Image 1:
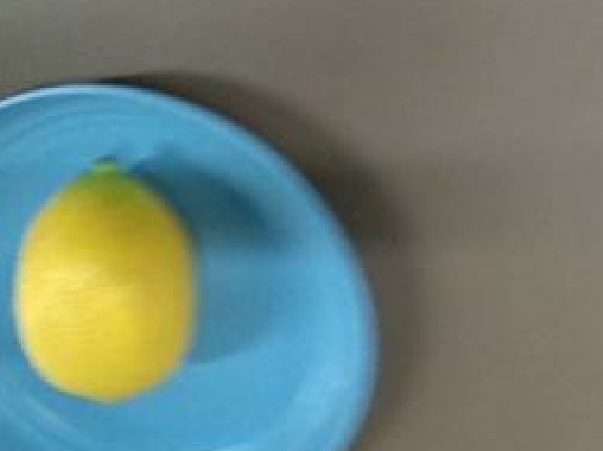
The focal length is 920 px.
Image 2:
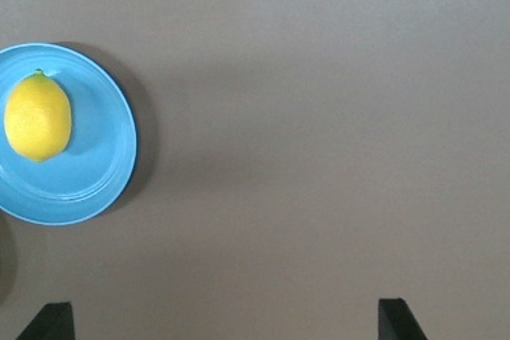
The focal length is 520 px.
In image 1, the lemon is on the left.
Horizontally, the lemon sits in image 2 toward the left.
